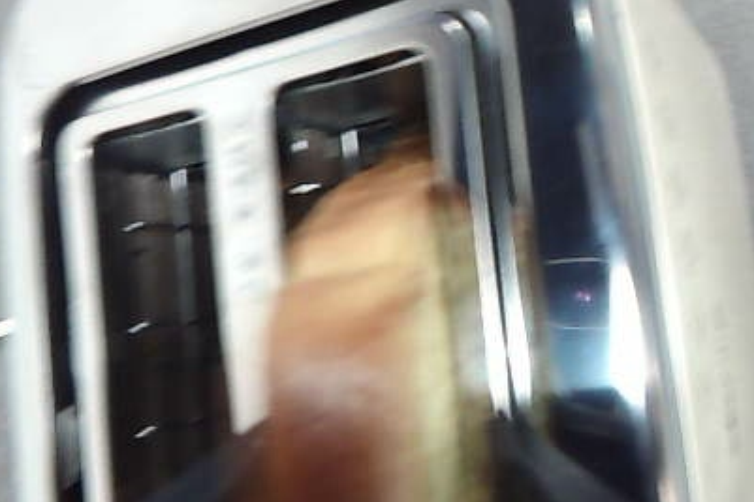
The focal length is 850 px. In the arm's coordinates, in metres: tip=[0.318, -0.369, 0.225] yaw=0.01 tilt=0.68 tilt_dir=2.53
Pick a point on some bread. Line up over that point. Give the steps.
Bread: pixel (378, 455)
Spot straight below the gripper: (382, 440)
Offset right in the image ~ 0.009 m
Offset up in the image ~ 0.001 m
Image right, in the arm's axes = (cos(yaw), sin(yaw)) = (cos(0.01), sin(0.01)) = (1.000, 0.010)
Image up, in the arm's axes = (-sin(yaw), cos(yaw)) = (-0.010, 1.000)
Move = offset right * image right + offset up * image up = 0.009 * (1.000, 0.010) + 0.001 * (-0.010, 1.000) = (0.009, 0.001) m
Target = tip + move = (0.318, -0.369) + (0.009, 0.001) = (0.327, -0.368) m
Distance to move = sqrt(0.009**2 + 0.001**2) = 0.009 m
Lined up before the move (within 0.02 m)? 0.009 < 0.02, so yes
